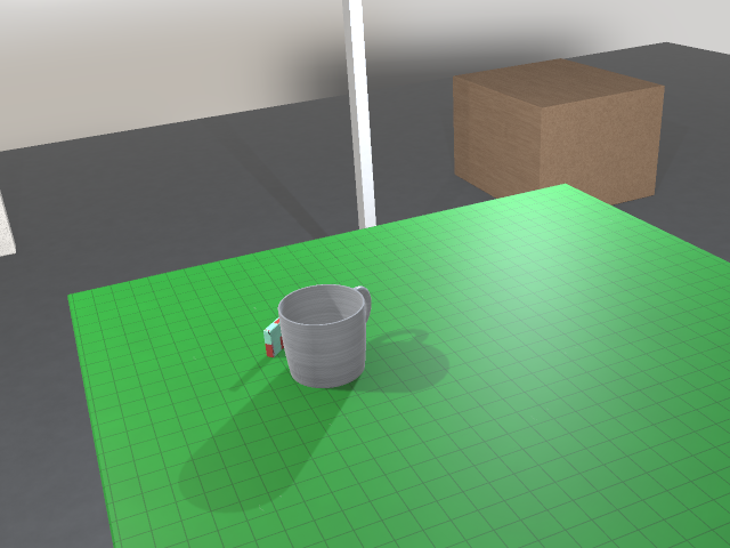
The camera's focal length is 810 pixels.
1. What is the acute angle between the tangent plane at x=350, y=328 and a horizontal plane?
Roughly 89 degrees
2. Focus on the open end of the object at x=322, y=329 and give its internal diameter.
Roughly 9.1 cm
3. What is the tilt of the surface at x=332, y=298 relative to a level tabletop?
Roughly 89 degrees
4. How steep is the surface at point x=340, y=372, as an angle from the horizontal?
Roughly 84 degrees
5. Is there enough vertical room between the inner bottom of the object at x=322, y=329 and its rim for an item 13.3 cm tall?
Nope
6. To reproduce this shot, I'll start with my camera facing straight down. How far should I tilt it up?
Roughly 64 degrees
